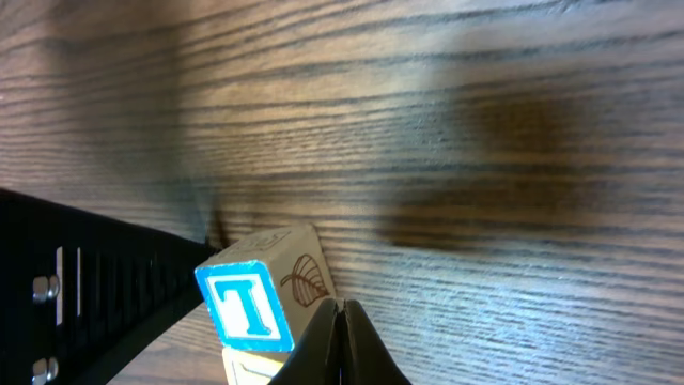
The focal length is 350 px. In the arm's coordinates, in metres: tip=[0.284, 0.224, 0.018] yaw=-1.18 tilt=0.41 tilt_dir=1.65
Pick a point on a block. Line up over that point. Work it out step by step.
Block: pixel (264, 281)
Spot straight below the gripper: (370, 268)
Error right in the picture ≈ -0.022 m
Error up in the picture ≈ 0.007 m (measured in the arm's xy plane; from this camera angle, the point appears below the landing spot)
Picture right, in the arm's axes = (cos(yaw), sin(yaw)) = (cos(-1.18), sin(-1.18)) = (0.381, -0.925)
Picture up, in the arm's axes = (-sin(yaw), cos(yaw)) = (0.925, 0.381)
Move = error right × picture right + error up × picture up = -0.022 × (0.381, -0.925) + 0.007 × (0.925, 0.381) = (-0.002, 0.023) m
Target = tip + move = (0.284, 0.224) + (-0.002, 0.023) = (0.282, 0.247) m
Length of the move = √((-0.002)² + 0.023²) = 0.023 m
Lined up to begin with (within 0.02 m)? 0.023 ≥ 0.02, so no
